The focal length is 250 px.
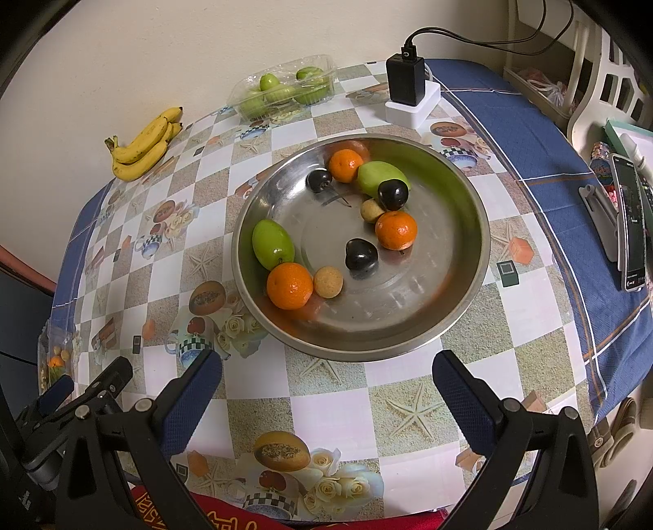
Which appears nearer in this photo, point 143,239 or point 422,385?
point 422,385

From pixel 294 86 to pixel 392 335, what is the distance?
14.63 inches

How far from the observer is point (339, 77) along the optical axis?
14.66 inches

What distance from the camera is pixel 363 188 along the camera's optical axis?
23.2 centimetres

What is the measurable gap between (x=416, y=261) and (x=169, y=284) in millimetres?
290

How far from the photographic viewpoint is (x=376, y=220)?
0.223 m

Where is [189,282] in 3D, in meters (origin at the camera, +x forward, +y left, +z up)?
(0.268, 0.161, -0.003)

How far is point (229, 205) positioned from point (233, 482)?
320 millimetres

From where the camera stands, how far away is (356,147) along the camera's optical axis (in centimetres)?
25.1

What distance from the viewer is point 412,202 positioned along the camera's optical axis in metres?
0.236

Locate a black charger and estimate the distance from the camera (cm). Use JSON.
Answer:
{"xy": [405, 80], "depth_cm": 21.9}

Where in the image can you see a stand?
(601, 221)

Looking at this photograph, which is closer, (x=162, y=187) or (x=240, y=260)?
(x=240, y=260)

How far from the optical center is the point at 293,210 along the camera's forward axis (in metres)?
0.264

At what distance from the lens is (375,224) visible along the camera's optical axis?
216 mm

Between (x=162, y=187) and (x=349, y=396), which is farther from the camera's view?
(x=162, y=187)

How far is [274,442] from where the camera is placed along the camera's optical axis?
184mm

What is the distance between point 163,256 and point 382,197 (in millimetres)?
295

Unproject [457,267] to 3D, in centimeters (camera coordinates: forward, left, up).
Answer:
(19.7, -11.5, 1.2)
